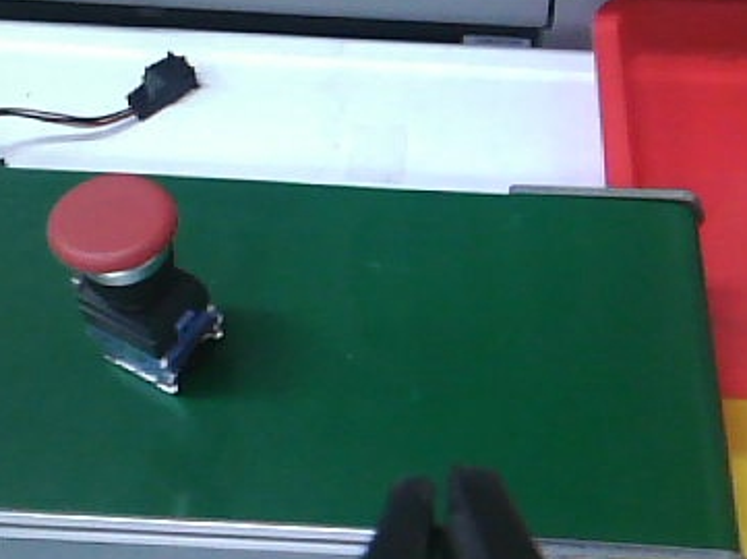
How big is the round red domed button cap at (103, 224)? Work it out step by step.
Real size ~ 3.8 cm
Edges: (48, 224), (176, 224)
Apparent size = 176 - 48 = 128 px
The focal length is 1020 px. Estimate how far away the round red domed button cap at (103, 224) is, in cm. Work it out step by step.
Distance = focal length * real size / apparent size = 1020 * 3.8 / 128 = 30.3 cm
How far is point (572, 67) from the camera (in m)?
0.564
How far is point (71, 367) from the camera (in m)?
0.367
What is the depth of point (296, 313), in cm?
38.2
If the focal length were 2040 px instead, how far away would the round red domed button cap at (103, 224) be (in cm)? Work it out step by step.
Distance = focal length * real size / apparent size = 2040 * 3.8 / 128 = 60.6 cm
